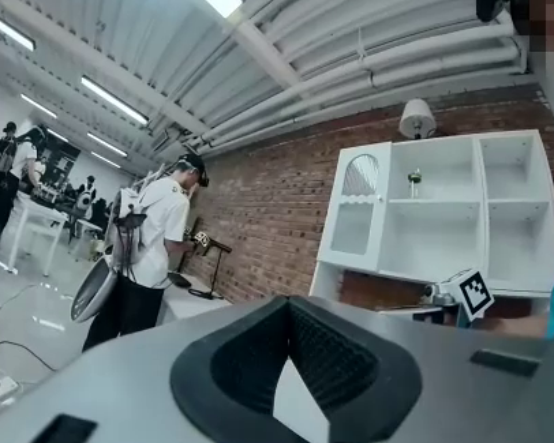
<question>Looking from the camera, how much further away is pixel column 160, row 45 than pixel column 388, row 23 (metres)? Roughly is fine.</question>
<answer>Around 0.7 m.</answer>
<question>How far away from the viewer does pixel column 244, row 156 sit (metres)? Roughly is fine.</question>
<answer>Around 2.6 m.</answer>
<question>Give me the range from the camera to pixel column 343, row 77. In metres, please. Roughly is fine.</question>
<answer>Around 1.2 m.</answer>
